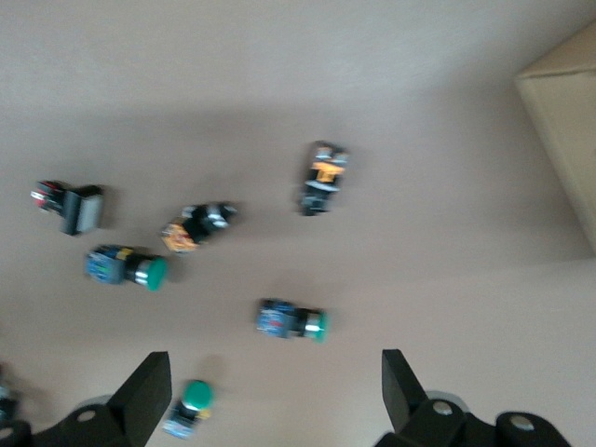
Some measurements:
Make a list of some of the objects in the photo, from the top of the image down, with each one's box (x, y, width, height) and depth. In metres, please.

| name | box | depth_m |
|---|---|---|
| cardboard box | [516, 22, 80, 229] | 0.314 |
| small toy car | [301, 142, 47, 74] | 0.349 |
| small toy car | [31, 181, 72, 55] | 0.366 |
| small toy car | [161, 203, 76, 51] | 0.379 |
| small toy car | [86, 245, 81, 46] | 0.389 |
| small toy car | [257, 298, 72, 45] | 0.413 |
| small toy car | [163, 381, 50, 59] | 0.453 |

